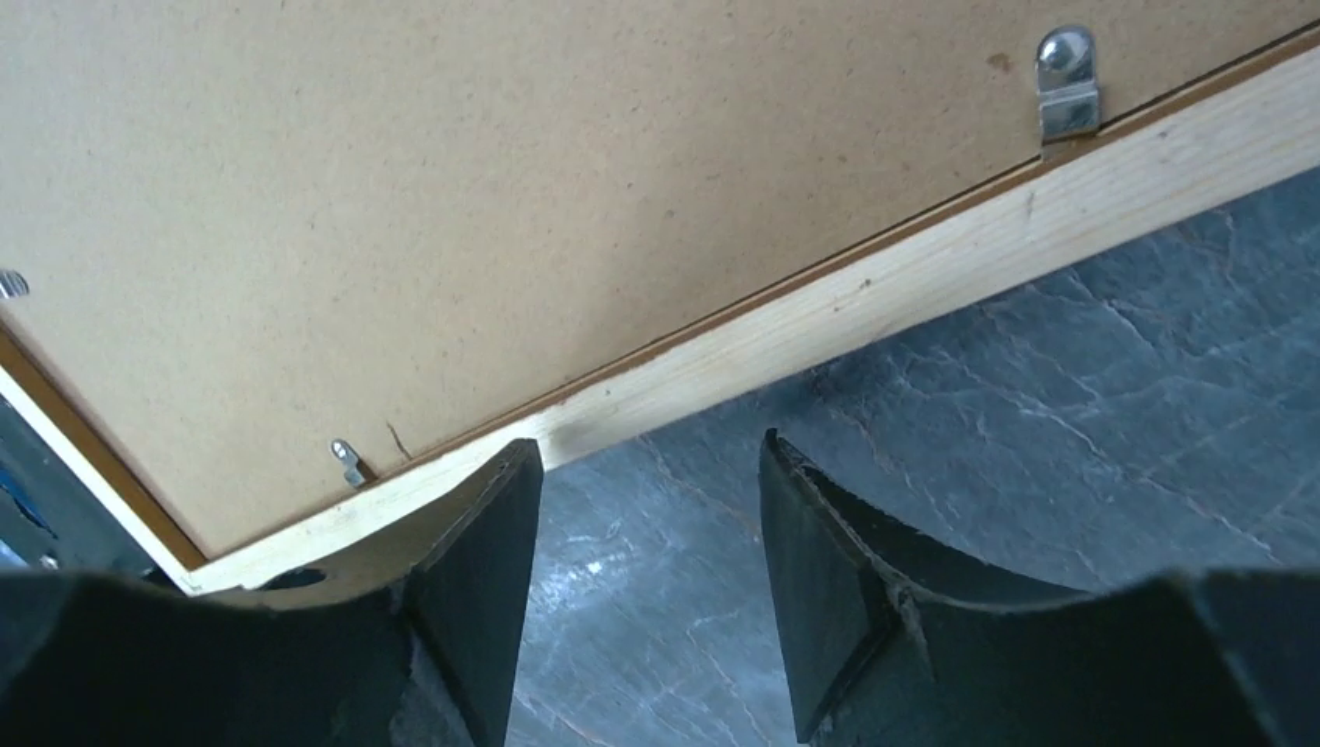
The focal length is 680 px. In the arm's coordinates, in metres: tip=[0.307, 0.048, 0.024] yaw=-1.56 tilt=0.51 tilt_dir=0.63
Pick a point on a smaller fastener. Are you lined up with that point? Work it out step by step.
Smaller fastener: pixel (346, 459)
Where the gripper would land: (661, 430)
Error right in the picture ≈ -0.109 m
Error up in the picture ≈ -0.039 m
Picture right, in the arm's axes = (cos(yaw), sin(yaw)) = (cos(-1.56), sin(-1.56)) = (0.011, -1.000)
Picture up, in the arm's axes = (-sin(yaw), cos(yaw)) = (1.000, 0.011)
Move = error right × picture right + error up × picture up = -0.109 × (0.011, -1.000) + (-0.039) × (1.000, 0.011) = (-0.040, 0.109) m
Target = tip + move = (0.307, 0.048) + (-0.040, 0.109) = (0.267, 0.157) m
Distance to move = √((-0.040)² + 0.109²) = 0.116 m
Lined up (within 0.02 m)? 0.116 ≥ 0.02, so no
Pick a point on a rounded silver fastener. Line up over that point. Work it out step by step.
Rounded silver fastener: pixel (1065, 78)
Where the gripper would land: (661, 430)
Error right in the picture ≈ 0.067 m
Error up in the picture ≈ 0.076 m
Picture right, in the arm's axes = (cos(yaw), sin(yaw)) = (cos(-1.56), sin(-1.56)) = (0.011, -1.000)
Picture up, in the arm's axes = (-sin(yaw), cos(yaw)) = (1.000, 0.011)
Move = error right × picture right + error up × picture up = 0.067 × (0.011, -1.000) + 0.076 × (1.000, 0.011) = (0.077, -0.066) m
Target = tip + move = (0.307, 0.048) + (0.077, -0.066) = (0.384, -0.018) m
Distance to move = √(0.077² + (-0.066)²) = 0.101 m
Lined up already (within 0.02 m)? 0.101 ≥ 0.02, so no
